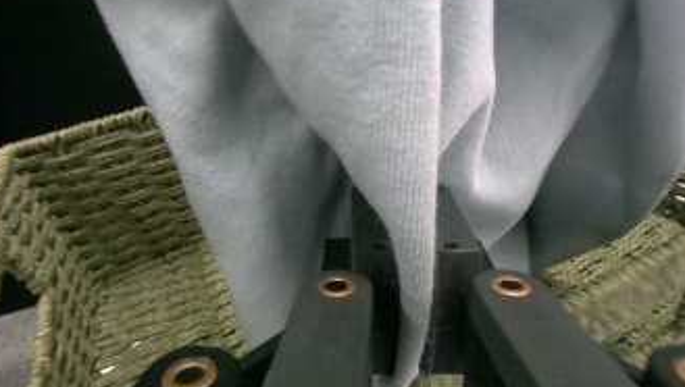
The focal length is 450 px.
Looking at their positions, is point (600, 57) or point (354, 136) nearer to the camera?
point (354, 136)

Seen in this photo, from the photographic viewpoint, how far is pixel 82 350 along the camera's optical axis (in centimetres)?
24.6

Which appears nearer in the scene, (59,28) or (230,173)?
(230,173)

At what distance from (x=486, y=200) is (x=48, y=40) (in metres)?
0.505

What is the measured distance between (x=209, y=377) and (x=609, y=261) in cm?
26.5

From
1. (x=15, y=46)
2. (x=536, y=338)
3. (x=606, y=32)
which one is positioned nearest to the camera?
(x=536, y=338)

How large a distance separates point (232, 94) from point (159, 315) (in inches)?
9.27

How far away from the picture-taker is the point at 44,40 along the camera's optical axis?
0.469 meters

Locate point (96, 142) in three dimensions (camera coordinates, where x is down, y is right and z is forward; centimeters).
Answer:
(-3.1, -15.1, 28.3)

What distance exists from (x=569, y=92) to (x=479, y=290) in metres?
0.104

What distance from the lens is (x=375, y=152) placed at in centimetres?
7.3

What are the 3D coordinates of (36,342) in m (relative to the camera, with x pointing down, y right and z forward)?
(0.067, -0.137, 0.207)

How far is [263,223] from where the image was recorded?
0.365 feet

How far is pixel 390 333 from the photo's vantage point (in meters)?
0.083

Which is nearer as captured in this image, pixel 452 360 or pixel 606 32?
pixel 452 360

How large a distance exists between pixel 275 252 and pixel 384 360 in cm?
4.5

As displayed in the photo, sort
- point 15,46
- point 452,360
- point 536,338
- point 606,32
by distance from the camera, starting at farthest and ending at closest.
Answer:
point 15,46 > point 606,32 > point 452,360 > point 536,338

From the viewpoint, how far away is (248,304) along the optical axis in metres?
0.129

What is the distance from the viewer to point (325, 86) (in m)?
0.072

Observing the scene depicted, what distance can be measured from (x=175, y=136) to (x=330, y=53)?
4.3cm

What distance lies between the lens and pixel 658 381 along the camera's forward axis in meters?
0.055

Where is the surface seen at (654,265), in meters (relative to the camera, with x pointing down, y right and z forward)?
(0.020, 0.085, 0.119)

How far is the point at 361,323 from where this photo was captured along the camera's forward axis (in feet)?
0.212
